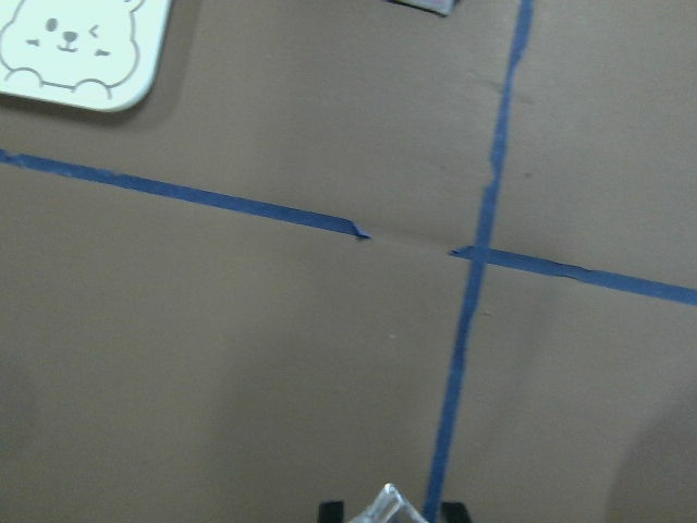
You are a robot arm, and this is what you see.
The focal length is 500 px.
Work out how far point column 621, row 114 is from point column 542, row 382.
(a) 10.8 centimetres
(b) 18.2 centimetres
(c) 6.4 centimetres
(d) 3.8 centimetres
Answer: (b)
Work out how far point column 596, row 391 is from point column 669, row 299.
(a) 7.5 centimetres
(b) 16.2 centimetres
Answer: (a)
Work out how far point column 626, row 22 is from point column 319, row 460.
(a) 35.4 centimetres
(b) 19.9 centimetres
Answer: (a)
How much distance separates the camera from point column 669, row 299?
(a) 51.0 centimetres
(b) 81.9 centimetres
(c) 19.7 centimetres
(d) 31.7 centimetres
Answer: (d)
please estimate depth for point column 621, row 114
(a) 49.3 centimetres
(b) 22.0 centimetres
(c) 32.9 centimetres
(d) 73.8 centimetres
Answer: (c)
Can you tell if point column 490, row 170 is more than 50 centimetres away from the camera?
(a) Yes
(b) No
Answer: (b)
